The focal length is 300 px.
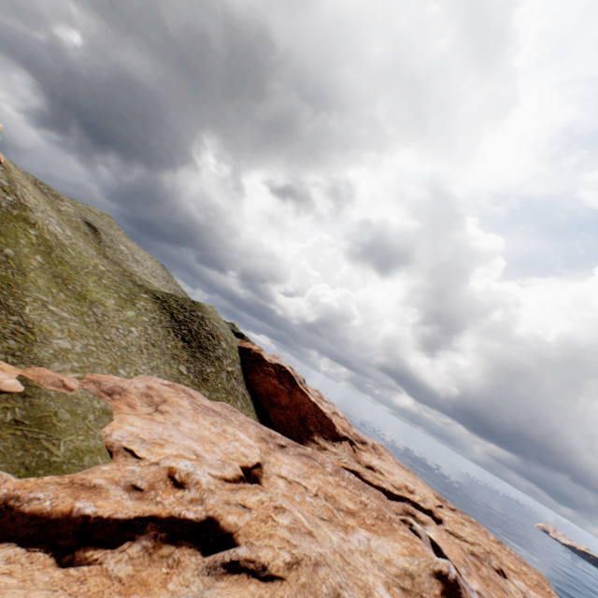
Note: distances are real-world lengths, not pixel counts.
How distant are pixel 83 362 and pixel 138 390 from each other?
5046 millimetres

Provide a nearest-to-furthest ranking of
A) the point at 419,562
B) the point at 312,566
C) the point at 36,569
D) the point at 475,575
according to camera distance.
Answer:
1. the point at 36,569
2. the point at 312,566
3. the point at 419,562
4. the point at 475,575

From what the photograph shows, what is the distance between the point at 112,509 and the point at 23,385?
34.4ft

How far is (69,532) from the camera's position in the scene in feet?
45.2

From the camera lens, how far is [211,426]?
29.0m

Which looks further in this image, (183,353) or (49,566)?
(183,353)

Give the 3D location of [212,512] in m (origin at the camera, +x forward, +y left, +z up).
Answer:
(17.12, 4.95, -12.23)

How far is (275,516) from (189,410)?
14030 millimetres

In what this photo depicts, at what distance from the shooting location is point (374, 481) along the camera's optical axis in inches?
1812

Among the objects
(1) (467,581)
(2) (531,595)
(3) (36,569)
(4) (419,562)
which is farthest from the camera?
(2) (531,595)

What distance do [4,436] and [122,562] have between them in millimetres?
9346

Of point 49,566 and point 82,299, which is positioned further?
point 82,299

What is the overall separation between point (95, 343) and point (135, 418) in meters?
9.48

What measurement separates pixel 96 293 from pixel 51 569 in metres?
30.1

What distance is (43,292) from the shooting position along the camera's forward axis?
2828 cm

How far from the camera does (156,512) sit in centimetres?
1570

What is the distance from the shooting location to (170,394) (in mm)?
29750

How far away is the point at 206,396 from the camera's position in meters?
37.7

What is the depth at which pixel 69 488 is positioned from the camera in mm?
15320

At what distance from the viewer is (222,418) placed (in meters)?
32.2

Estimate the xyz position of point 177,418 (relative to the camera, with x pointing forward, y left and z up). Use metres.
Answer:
(27.28, 11.13, -10.87)

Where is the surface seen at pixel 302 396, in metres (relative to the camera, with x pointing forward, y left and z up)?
(51.75, -0.57, -16.90)

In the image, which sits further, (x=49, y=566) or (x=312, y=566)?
(x=312, y=566)
